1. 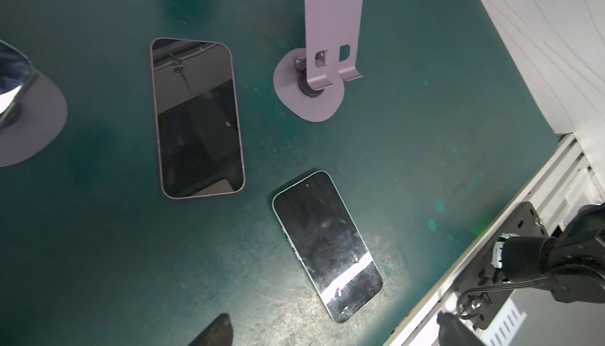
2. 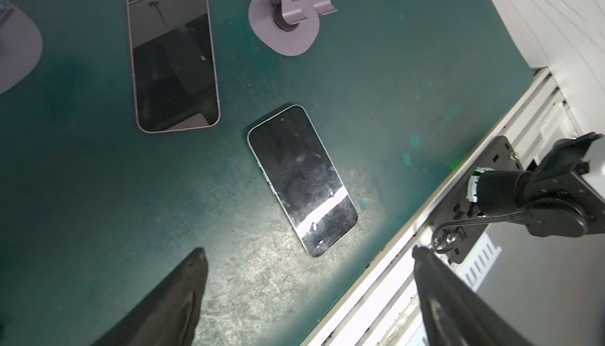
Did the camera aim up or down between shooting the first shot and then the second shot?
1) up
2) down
2) down
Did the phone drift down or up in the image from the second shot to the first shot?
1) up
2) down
2) down
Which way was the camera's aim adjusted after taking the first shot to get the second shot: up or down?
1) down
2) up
1) down
